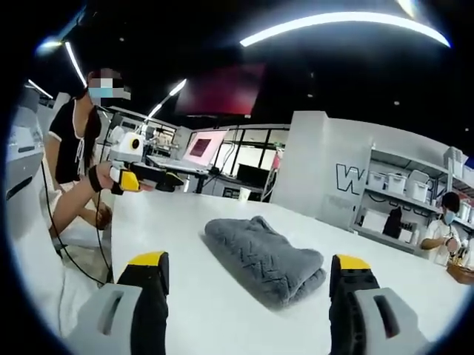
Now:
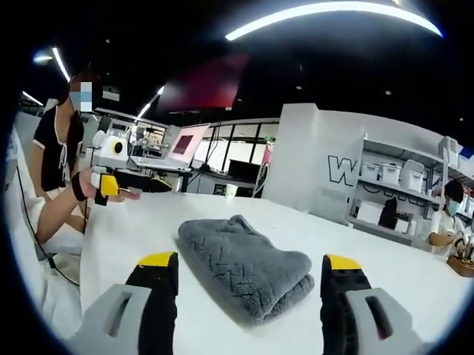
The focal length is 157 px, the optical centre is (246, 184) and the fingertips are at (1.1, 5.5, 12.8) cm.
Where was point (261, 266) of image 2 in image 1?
[285, 258]
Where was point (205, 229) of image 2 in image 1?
[232, 227]
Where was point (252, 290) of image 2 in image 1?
[280, 275]
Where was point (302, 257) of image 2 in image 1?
[317, 254]
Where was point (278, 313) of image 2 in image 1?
[299, 298]
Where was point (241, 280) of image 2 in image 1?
[271, 268]
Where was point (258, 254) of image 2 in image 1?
[280, 249]
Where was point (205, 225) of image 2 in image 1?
[231, 224]
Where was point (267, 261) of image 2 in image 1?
[289, 255]
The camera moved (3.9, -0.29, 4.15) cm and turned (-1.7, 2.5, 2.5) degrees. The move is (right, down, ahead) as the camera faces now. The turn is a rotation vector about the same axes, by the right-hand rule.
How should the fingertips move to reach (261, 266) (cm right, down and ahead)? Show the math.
Match in image 1: (285, 258)
Lens distortion: too large to triangulate
Depth ~ 20.1 cm
Right of the camera ~ 2.2 cm
Down from the camera ~ 11.7 cm
Offset = (right, down, depth) - fingertips = (2.2, 11.7, 20.1) - (1.1, 5.5, 12.8) = (1.1, 6.2, 7.3) cm
Between the fingers? no
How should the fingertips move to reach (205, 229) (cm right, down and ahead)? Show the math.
Match in image 1: (232, 227)
Lens distortion: too large to triangulate
Depth ~ 28.8 cm
Right of the camera ~ -7.9 cm
Down from the camera ~ 8.7 cm
Offset = (right, down, depth) - fingertips = (-7.9, 8.7, 28.8) - (1.1, 5.5, 12.8) = (-9.0, 3.2, 16.0) cm
Between the fingers? no
